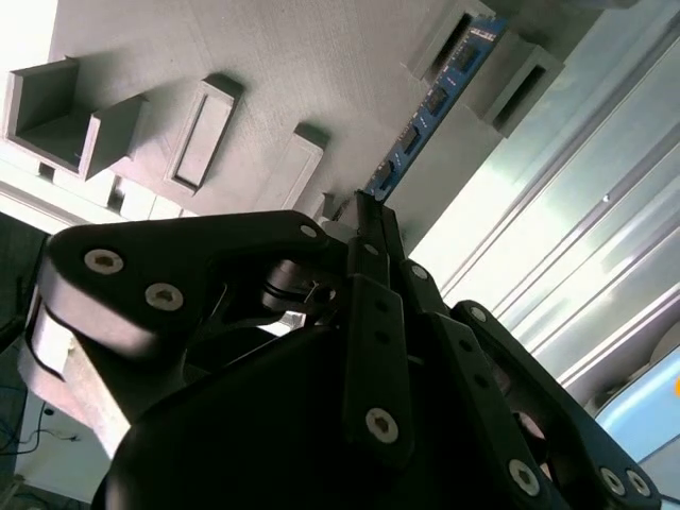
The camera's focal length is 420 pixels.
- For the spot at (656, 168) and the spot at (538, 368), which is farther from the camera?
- the spot at (656, 168)
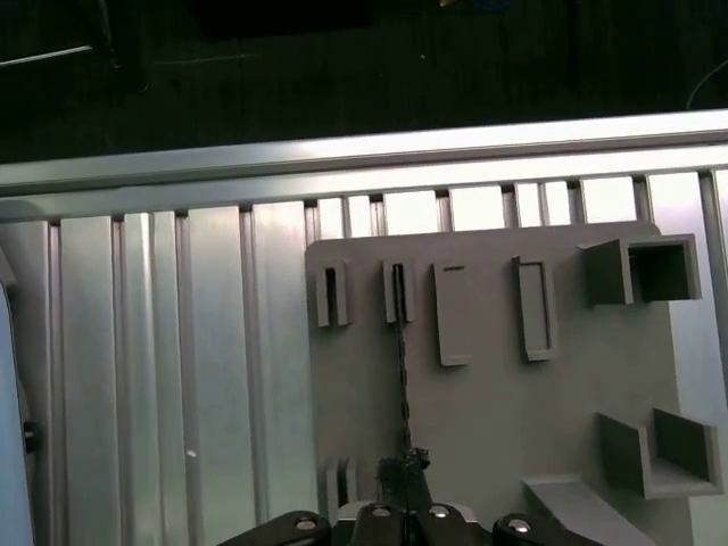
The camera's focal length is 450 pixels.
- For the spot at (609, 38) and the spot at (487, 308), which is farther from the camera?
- the spot at (609, 38)
